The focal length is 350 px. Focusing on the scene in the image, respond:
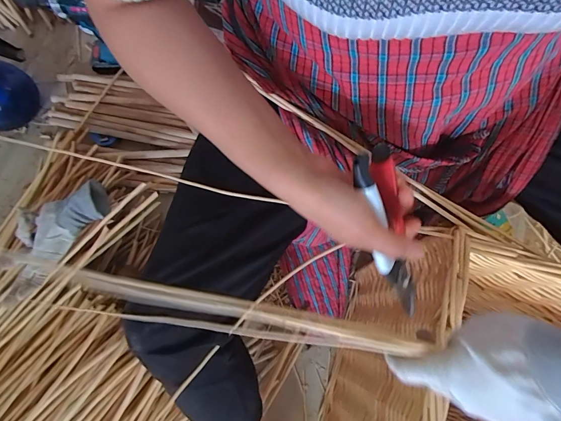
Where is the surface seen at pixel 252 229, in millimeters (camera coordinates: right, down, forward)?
(-32, 21, 382)

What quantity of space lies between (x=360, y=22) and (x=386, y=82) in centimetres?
11.7

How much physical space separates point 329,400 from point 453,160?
48.0cm

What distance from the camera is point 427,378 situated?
0.286m

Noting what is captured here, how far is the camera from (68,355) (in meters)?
0.521

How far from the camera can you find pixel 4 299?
20.84 inches

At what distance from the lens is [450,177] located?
0.472 meters

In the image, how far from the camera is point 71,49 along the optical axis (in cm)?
80.0

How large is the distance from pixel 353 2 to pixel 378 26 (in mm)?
26

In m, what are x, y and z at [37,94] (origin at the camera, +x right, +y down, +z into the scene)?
(-0.535, -0.255, 0.740)

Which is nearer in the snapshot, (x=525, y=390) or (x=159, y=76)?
(x=525, y=390)

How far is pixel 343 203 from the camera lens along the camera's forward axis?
10.98 inches

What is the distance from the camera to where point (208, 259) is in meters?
0.366

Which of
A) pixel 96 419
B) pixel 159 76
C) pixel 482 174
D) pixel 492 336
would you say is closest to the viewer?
pixel 492 336

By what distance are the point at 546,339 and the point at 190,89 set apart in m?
0.312

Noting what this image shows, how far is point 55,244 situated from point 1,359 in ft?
0.633

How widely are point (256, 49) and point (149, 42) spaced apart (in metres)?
0.141

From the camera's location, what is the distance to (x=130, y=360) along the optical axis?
530 millimetres

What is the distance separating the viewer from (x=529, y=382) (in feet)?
0.748

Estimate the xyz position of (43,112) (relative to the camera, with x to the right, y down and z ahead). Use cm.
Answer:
(-52.8, -21.9, 74.7)

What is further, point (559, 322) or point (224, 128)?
point (559, 322)

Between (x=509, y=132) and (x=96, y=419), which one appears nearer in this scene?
(x=509, y=132)

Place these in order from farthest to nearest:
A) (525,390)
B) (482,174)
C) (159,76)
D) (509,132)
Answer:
(482,174), (509,132), (159,76), (525,390)
